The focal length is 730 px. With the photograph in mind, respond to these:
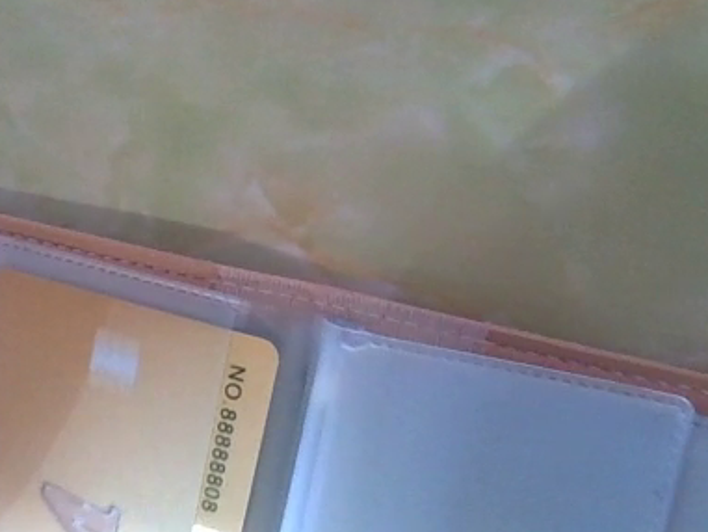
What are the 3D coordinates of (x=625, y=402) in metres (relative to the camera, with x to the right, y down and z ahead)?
(0.040, 0.020, 0.111)

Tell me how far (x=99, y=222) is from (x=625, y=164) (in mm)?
86

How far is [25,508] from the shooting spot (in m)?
0.13

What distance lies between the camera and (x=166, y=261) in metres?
0.12

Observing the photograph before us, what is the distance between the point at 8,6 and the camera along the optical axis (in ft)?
0.42

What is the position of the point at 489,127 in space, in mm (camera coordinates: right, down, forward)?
(20, -21, 115)

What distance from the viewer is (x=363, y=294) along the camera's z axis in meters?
0.12

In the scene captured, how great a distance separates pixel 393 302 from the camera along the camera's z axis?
0.386 ft

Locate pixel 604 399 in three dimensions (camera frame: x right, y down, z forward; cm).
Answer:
(3.7, 2.0, 11.1)

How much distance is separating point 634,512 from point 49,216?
10.9 cm

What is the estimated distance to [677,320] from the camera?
0.11 meters

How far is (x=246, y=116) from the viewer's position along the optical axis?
12.1cm

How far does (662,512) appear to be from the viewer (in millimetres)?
110

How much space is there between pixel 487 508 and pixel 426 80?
2.66 inches

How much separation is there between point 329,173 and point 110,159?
0.129 feet

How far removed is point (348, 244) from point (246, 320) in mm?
21

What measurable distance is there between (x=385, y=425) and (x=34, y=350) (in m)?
0.07

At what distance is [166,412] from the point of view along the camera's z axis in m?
0.12
